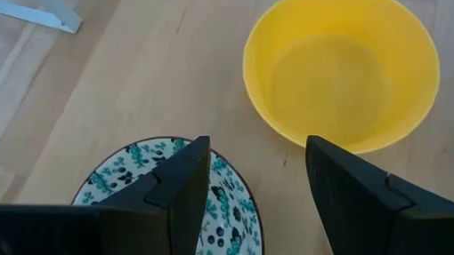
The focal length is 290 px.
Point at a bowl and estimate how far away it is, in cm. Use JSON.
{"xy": [340, 62], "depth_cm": 23.1}
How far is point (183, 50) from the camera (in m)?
0.259
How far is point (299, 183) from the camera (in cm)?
20.7
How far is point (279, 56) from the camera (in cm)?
24.0
